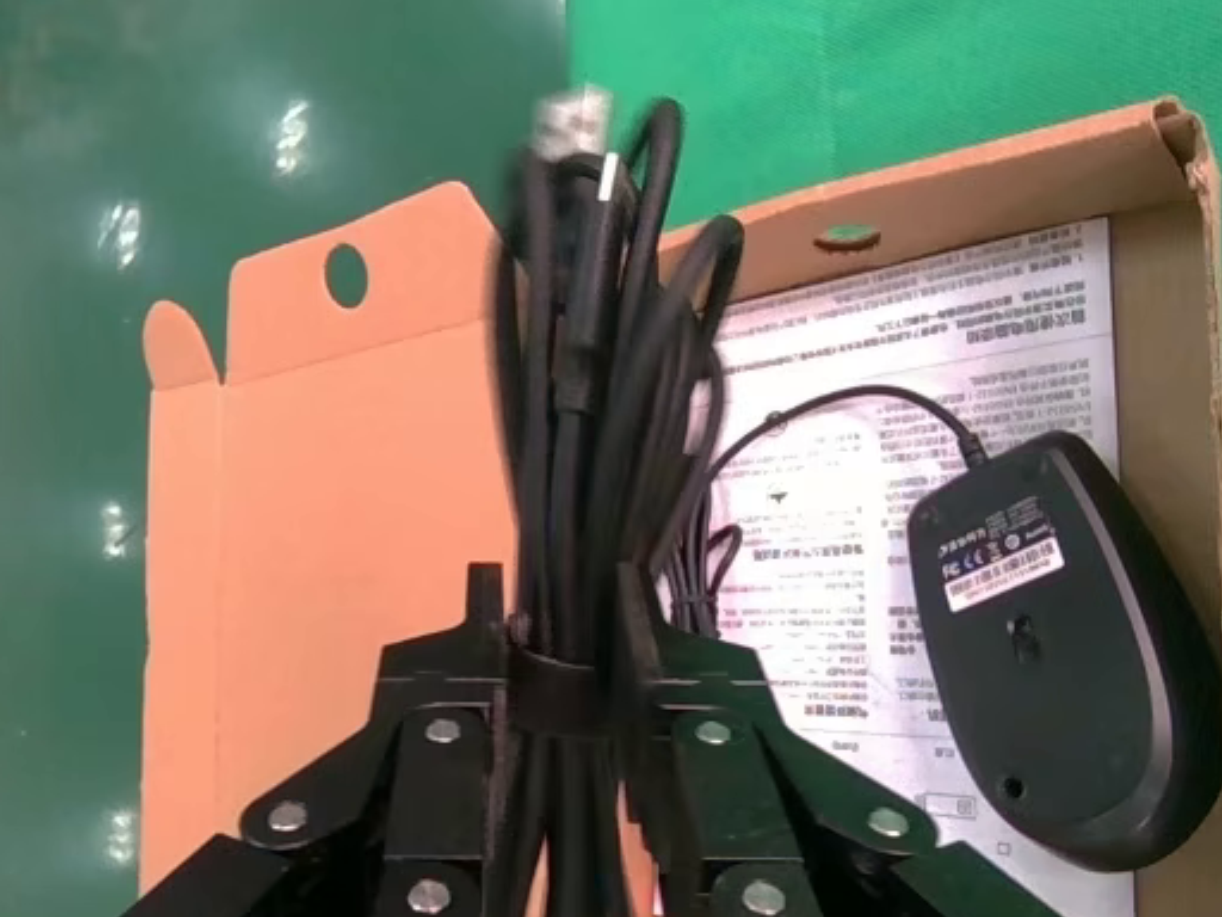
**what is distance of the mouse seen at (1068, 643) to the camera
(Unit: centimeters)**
25.4 centimeters

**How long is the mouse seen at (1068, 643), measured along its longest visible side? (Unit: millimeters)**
106 millimeters

